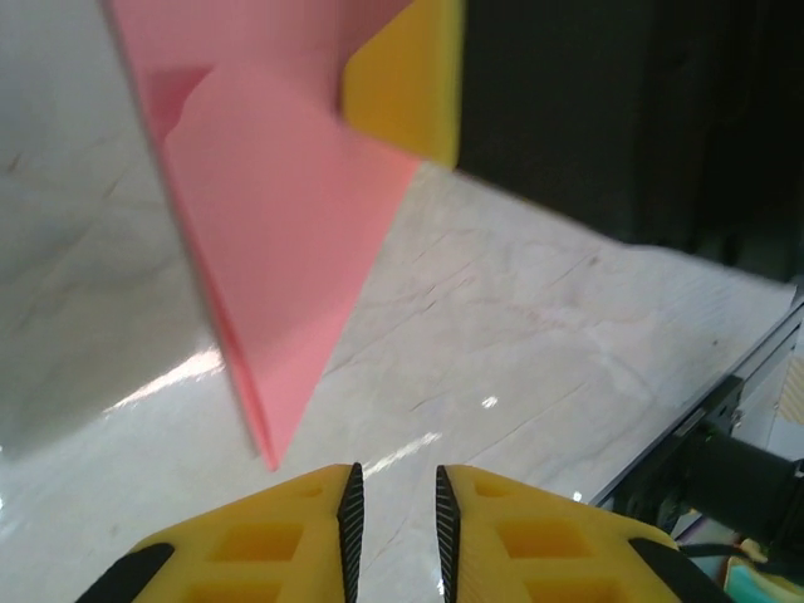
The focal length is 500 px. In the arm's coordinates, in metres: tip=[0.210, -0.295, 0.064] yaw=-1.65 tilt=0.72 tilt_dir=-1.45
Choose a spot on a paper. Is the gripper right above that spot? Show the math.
Paper: pixel (283, 239)
Spot straight below the gripper: (270, 391)
Error right in the image: about 0.007 m
Error up in the image: about 0.040 m
Image right, in the arm's axes = (cos(yaw), sin(yaw)) = (cos(-1.65), sin(-1.65)) = (-0.079, -0.997)
Image up, in the arm's axes = (-sin(yaw), cos(yaw)) = (0.997, -0.079)
Move = error right * image right + error up * image up = 0.007 * (-0.079, -0.997) + 0.040 * (0.997, -0.079) = (0.039, -0.010) m
Target = tip + move = (0.210, -0.295) + (0.039, -0.010) = (0.249, -0.305) m
Distance to move = sqrt(0.039^2 + (-0.010)^2) = 0.040 m
Lined up (within 0.02 m)? 0.040 >= 0.02, so no
